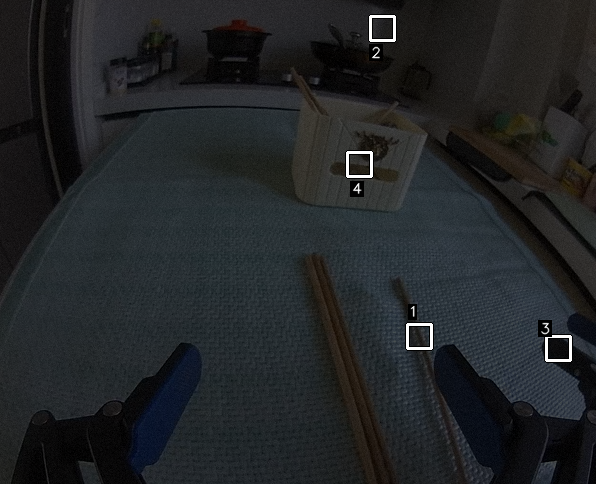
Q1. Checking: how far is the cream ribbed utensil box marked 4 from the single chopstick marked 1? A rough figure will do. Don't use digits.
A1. twenty-two centimetres

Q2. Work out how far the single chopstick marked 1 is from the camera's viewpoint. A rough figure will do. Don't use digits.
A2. twenty-four centimetres

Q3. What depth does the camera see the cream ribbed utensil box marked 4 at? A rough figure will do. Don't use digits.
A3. thirty-five centimetres

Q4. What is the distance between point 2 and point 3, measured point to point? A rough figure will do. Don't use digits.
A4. one hundred forty-three centimetres

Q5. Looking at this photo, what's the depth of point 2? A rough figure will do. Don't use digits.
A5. one hundred six centimetres

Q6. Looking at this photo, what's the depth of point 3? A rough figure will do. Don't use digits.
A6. thirteen centimetres

